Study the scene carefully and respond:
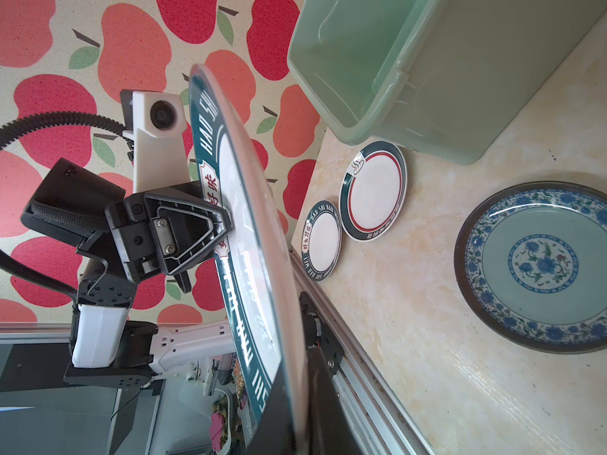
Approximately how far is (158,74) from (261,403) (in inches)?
26.10

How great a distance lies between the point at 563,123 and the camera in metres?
0.255

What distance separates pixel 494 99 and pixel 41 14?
76.9cm

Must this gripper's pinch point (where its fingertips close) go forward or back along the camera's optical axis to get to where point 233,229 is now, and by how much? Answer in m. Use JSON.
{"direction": "forward", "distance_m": 0.078}

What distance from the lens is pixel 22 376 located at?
2.370 feet

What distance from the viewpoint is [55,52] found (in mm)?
487

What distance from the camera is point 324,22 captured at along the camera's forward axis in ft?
1.475

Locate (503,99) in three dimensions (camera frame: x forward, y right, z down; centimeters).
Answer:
(26.6, 21.2, -12.7)

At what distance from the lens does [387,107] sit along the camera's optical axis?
0.216 m

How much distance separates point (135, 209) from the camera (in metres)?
0.197

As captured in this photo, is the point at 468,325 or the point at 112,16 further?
the point at 112,16

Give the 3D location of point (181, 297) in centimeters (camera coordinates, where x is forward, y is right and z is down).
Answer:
(77.9, -37.2, 19.9)

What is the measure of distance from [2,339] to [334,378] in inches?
31.24

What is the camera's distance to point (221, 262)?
20.0 cm

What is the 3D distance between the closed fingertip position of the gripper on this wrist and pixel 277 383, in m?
0.023

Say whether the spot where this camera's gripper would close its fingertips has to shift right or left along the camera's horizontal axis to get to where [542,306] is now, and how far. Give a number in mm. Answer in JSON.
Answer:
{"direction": "right", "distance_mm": 232}

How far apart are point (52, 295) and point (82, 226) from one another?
2.000 feet

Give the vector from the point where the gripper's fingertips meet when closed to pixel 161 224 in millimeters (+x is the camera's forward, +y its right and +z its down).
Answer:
(104, -111, -49)

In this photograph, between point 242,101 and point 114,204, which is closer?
point 114,204

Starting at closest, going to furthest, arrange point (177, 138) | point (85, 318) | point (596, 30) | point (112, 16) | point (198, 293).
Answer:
point (177, 138)
point (596, 30)
point (85, 318)
point (112, 16)
point (198, 293)

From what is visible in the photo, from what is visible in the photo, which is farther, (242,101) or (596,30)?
(242,101)

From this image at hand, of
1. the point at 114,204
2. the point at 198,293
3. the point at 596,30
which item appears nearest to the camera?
the point at 114,204

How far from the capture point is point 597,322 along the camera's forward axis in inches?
8.51

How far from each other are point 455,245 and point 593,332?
0.129 metres

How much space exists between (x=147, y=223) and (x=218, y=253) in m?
0.065

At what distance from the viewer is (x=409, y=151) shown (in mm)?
430

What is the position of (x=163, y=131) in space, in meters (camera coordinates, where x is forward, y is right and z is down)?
(0.208, -0.117, -0.076)
